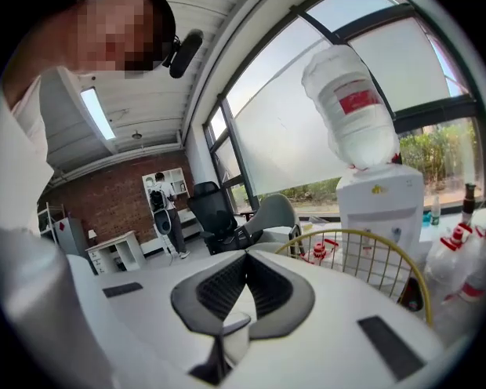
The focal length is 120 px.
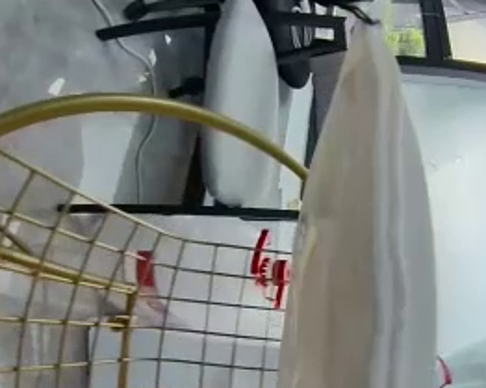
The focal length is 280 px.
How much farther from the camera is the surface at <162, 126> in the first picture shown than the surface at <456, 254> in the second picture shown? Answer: 1.36 m
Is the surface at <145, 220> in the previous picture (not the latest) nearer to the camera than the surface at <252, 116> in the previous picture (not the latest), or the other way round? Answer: The surface at <252, 116> in the previous picture (not the latest)
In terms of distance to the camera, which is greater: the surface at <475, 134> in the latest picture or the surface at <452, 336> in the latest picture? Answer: The surface at <475, 134> in the latest picture
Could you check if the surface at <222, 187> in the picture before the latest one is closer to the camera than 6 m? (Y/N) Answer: Y
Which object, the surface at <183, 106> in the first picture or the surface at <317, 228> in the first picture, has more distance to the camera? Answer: The surface at <183, 106> in the first picture
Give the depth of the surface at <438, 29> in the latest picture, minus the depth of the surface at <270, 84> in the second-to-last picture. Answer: 0.37 m
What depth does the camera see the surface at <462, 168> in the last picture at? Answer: 1.06 m
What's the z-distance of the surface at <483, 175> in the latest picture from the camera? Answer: 1.01 m
